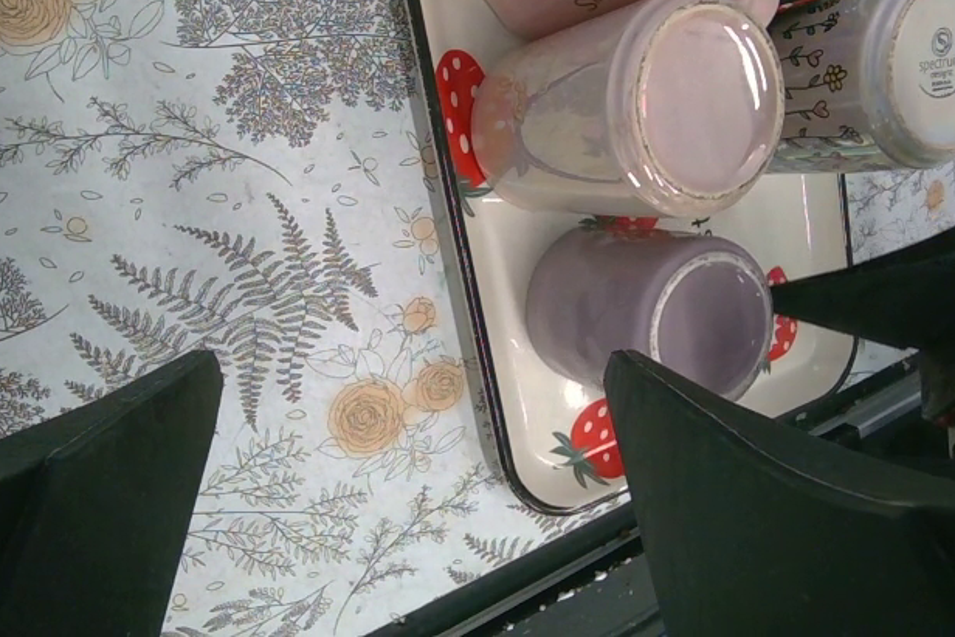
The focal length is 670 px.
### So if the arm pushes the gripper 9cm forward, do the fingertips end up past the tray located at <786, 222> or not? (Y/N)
N

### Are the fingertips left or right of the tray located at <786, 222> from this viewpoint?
left

